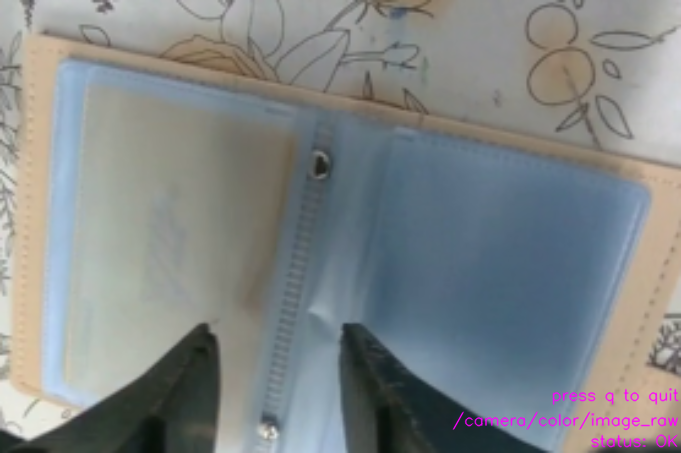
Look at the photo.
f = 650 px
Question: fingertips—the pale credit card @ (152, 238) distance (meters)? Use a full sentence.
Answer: The pale credit card @ (152, 238) sits 0.045 metres from the gripper's fingertips.

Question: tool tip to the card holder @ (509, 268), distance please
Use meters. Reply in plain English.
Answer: Straight-line range from the fingertips to the card holder @ (509, 268): 0.054 metres.

